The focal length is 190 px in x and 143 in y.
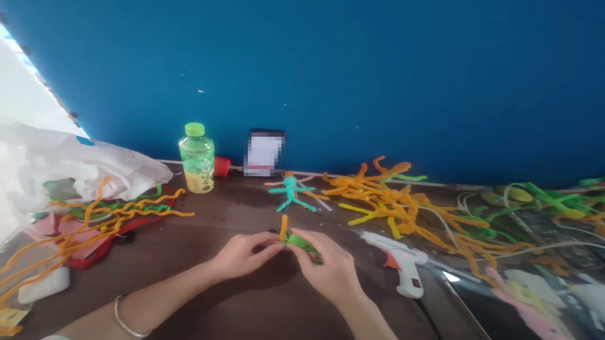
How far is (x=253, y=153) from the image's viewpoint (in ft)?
1.549

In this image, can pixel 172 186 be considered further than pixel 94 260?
Yes

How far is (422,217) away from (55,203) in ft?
2.529

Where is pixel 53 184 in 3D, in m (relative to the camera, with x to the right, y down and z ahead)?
(-0.442, 0.033, 0.218)

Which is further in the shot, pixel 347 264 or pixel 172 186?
pixel 172 186

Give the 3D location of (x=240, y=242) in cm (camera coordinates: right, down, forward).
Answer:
(-8.6, 14.4, 26.6)

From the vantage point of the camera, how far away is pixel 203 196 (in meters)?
0.384

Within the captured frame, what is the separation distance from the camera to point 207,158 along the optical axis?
30.9cm

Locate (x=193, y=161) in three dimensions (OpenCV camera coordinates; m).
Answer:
(-0.183, -0.023, 0.297)

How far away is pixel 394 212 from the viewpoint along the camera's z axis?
0.495 metres

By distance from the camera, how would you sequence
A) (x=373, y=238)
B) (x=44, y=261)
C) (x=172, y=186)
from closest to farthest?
(x=44, y=261) → (x=172, y=186) → (x=373, y=238)

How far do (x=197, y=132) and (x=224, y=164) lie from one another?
0.170m

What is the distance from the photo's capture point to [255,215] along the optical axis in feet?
1.302

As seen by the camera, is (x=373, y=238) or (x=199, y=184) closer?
(x=199, y=184)

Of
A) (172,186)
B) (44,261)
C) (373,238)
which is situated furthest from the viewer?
(373,238)

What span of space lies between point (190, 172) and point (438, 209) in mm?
558

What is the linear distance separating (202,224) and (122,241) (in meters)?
0.148

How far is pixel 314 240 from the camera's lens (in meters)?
0.270

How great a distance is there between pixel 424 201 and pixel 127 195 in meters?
0.683

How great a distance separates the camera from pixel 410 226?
48.7 cm

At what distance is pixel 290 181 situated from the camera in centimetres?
48.2

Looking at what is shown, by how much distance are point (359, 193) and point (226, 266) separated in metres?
0.336

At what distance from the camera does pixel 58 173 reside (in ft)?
0.680
